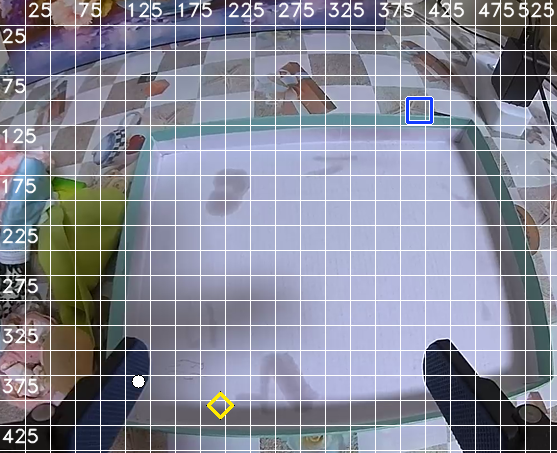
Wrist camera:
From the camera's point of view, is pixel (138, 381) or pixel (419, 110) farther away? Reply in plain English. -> The more distant is pixel (419, 110).
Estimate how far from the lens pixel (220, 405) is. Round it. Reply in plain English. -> Approximately 0.20 m.
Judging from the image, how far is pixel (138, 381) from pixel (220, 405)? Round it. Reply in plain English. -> They're about 0.12 m apart.
